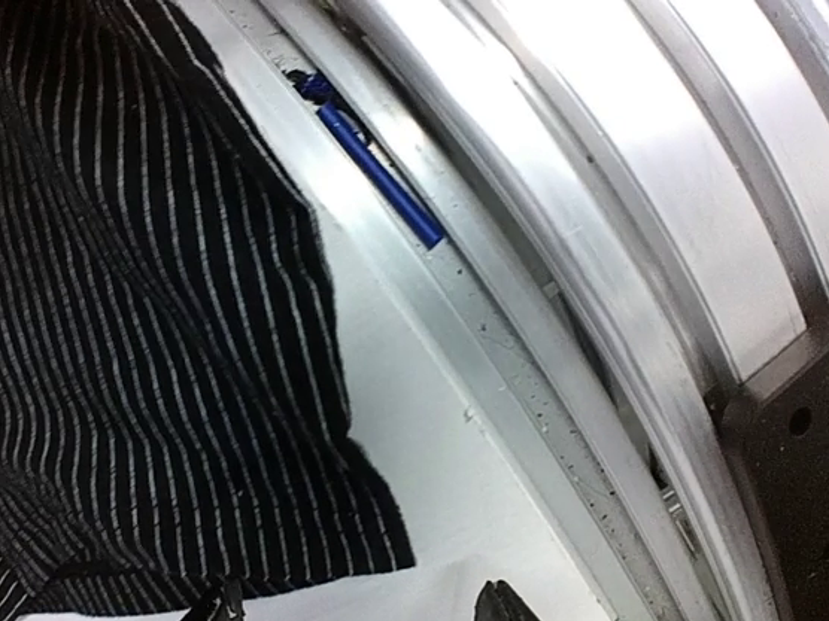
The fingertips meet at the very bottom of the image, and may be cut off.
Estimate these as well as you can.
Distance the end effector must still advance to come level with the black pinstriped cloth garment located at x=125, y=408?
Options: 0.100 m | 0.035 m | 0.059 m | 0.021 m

0.035 m

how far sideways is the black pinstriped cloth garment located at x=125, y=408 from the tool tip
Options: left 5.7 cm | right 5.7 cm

left 5.7 cm

